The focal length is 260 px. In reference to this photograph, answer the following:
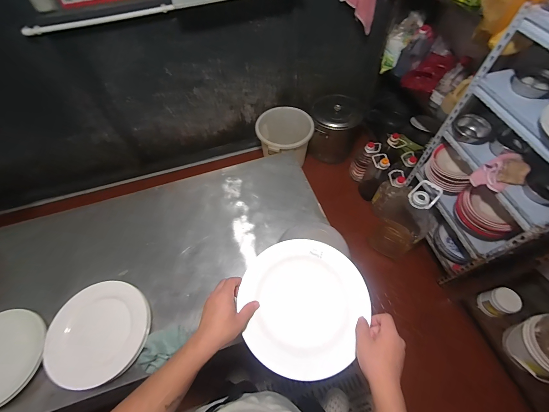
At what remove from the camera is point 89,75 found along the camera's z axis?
1.46 metres

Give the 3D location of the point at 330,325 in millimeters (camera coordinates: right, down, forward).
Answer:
(115, 247, 536)

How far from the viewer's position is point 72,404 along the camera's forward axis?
0.62 m

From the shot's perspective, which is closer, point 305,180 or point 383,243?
point 305,180

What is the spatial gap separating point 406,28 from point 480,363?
195.7 centimetres

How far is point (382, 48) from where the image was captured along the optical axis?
1.73 meters

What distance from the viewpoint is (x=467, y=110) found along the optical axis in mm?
1136

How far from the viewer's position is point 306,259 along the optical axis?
1.975 ft

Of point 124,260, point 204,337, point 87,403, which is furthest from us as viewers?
point 124,260

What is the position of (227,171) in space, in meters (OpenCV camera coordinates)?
(-0.184, -0.135, 1.001)

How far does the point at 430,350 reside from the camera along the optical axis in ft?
5.08

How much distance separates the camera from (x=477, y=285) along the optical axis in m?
1.33

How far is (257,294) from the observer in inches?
22.40

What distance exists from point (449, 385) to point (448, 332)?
0.906ft

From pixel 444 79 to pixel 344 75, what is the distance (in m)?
0.66

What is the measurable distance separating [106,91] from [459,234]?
6.994 ft

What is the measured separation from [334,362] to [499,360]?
139.1cm

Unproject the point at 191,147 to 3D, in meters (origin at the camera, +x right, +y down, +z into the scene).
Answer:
(-0.653, -0.455, 2.022)

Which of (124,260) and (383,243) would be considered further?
(383,243)

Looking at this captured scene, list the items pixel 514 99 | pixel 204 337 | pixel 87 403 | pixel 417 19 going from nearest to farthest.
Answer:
pixel 204 337 → pixel 87 403 → pixel 514 99 → pixel 417 19

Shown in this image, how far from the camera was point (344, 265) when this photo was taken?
1.923ft

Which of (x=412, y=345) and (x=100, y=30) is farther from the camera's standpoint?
(x=412, y=345)

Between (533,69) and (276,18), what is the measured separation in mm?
1243
